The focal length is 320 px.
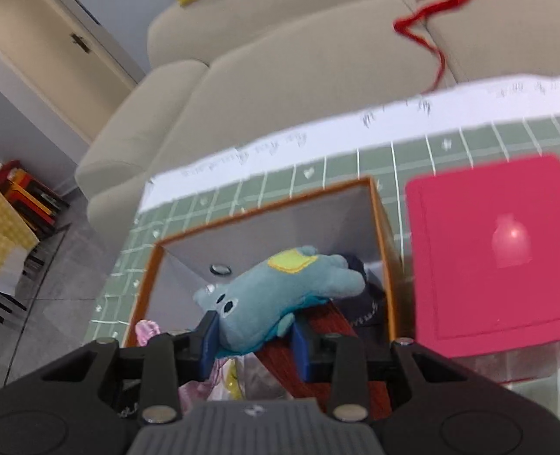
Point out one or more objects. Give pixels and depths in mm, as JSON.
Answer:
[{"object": "teal plush animal", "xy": [283, 290], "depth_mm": 128}, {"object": "closed bright pink box", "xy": [499, 254], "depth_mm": 146}, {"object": "open box", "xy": [379, 219], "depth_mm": 201}]

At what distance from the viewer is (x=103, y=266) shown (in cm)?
144.1

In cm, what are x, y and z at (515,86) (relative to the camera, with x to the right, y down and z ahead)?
(34.8, -20.8, 35.0)

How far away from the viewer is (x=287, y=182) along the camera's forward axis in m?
0.456

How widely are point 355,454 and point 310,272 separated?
0.295 feet

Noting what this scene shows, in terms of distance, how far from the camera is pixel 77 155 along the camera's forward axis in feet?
6.813

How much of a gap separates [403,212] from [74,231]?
227.9 centimetres

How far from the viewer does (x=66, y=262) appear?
174.8 centimetres

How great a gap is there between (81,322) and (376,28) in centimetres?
160.1

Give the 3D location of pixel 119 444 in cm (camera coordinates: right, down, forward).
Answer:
(-2.8, 3.8, 4.3)

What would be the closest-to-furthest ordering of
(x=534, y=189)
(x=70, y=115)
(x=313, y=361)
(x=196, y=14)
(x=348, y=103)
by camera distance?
(x=313, y=361) < (x=534, y=189) < (x=348, y=103) < (x=196, y=14) < (x=70, y=115)

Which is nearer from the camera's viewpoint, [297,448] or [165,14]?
[297,448]

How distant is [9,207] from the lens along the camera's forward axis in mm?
1707

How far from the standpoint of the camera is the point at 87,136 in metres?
2.215

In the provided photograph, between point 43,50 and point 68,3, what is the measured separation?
1.861 ft

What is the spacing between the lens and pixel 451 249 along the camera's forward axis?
0.534 ft

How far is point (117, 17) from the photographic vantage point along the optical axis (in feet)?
3.891

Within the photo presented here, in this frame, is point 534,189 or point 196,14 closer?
point 534,189
